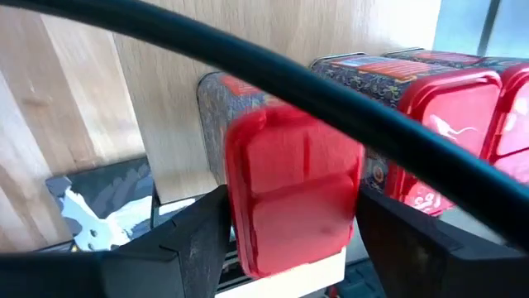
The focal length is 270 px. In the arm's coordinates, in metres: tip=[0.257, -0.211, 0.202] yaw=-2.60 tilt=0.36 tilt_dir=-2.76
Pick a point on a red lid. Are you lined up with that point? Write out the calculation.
Red lid: at (294, 160)
Spot straight below the gripper: (295, 195)
Error right in the image ≈ -0.006 m
Error up in the image ≈ 0.022 m
Image right, in the arm's axes = (cos(yaw), sin(yaw)) = (cos(-2.60), sin(-2.60)) = (-0.857, -0.516)
Image up, in the arm's axes = (-sin(yaw), cos(yaw)) = (0.516, -0.857)
Move = error right · image right + error up · image up = -0.006 · (-0.857, -0.516) + 0.022 · (0.516, -0.857) = (0.016, -0.016) m
Target = tip + move = (0.257, -0.211) + (0.016, -0.016) = (0.273, -0.227) m
Distance to move = √(0.016² + (-0.016)²) = 0.023 m
Lined up (within 0.02 m)? 0.023 ≥ 0.02, so no
